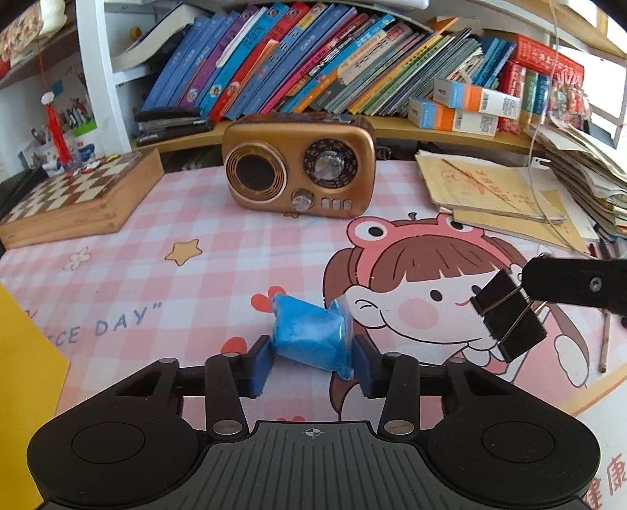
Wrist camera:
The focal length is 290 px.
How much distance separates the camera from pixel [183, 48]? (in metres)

Its depth is about 0.311 m.

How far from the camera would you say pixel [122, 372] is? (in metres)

Close to 0.150 m.

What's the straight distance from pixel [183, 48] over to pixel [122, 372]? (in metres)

0.436 m

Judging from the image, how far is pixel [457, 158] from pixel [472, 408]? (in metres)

0.383 m

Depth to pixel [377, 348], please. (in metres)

Maybe 0.166 m.

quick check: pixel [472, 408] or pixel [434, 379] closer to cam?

Pixel [472, 408] is the nearer one.

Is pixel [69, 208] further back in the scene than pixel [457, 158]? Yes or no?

no

